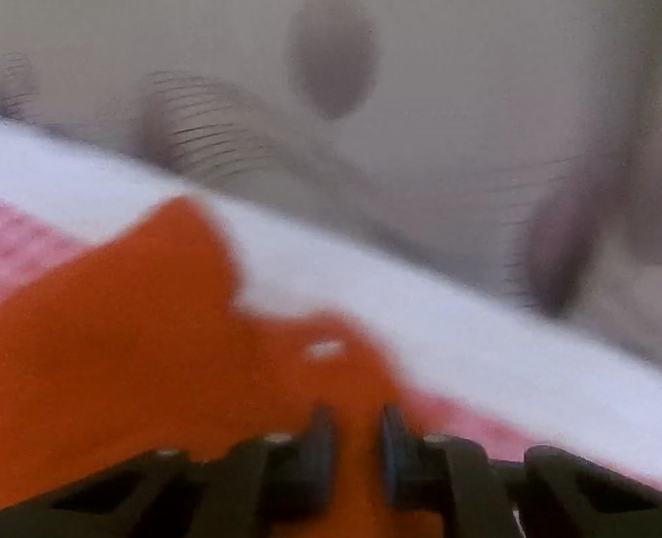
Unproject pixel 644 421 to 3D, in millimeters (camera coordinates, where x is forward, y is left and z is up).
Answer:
(200, -152, -73)

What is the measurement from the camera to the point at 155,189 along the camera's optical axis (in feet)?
1.082

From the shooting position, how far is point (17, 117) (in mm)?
426

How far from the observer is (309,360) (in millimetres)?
181

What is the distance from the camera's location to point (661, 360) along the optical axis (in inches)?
8.73

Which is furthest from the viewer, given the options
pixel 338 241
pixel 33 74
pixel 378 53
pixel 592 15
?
pixel 33 74

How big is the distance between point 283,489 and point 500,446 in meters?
0.135

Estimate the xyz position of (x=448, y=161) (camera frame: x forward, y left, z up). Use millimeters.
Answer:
(254, -61, 57)

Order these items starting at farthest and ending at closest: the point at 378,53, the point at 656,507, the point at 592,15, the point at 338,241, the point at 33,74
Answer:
the point at 33,74 > the point at 338,241 > the point at 378,53 > the point at 592,15 > the point at 656,507

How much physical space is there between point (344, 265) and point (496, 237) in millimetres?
85

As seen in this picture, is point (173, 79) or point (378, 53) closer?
point (378, 53)

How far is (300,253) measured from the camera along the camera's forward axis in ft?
0.929

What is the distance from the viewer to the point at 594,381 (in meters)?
0.218

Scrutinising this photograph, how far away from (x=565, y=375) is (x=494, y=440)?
58 millimetres

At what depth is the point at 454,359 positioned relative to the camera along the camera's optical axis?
226 millimetres

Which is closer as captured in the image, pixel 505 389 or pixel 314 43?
pixel 505 389

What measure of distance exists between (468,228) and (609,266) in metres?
0.082

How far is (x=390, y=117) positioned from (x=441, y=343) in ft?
0.398

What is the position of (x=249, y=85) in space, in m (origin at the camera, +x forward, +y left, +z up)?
(0.290, 0.051, 0.112)

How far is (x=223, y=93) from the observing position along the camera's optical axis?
302mm

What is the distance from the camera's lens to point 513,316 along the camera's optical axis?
0.252 metres

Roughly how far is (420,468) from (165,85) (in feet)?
1.031

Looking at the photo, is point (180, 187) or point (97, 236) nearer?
point (97, 236)
